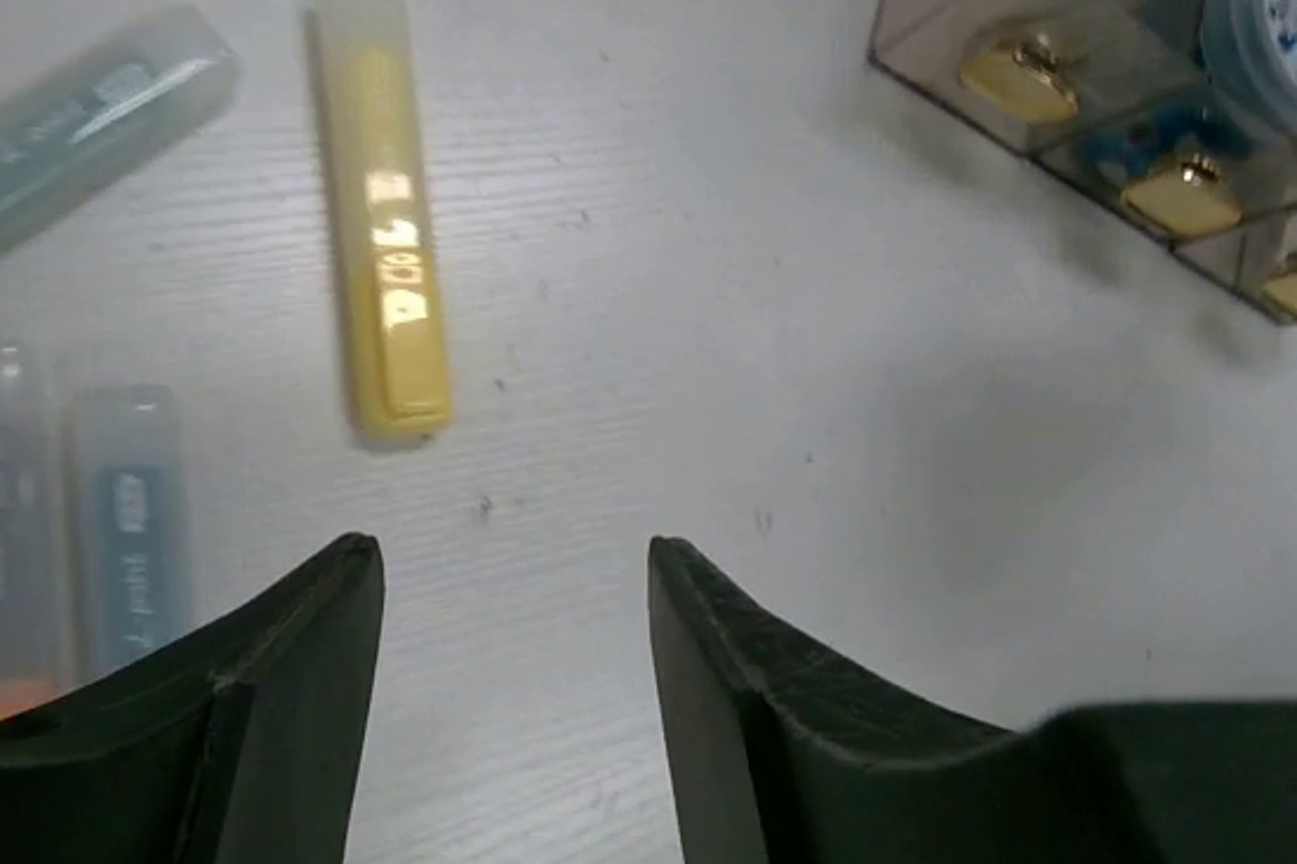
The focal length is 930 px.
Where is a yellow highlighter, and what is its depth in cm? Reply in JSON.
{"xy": [394, 316], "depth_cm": 23.0}
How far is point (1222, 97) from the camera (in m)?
0.295
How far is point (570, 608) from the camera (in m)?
0.254
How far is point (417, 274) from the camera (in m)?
0.234
